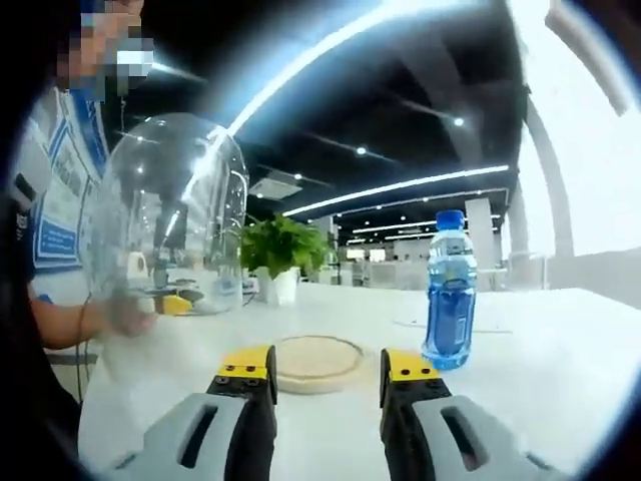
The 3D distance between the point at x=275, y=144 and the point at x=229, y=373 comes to 139.6 inches.
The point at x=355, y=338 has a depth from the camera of 14.7 inches.
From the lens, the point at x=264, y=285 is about 28.4 inches away.
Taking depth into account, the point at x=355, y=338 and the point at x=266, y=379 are 13.1 inches apart.
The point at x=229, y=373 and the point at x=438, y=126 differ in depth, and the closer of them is the point at x=229, y=373.
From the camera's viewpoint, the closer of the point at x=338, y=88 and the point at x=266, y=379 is the point at x=266, y=379.
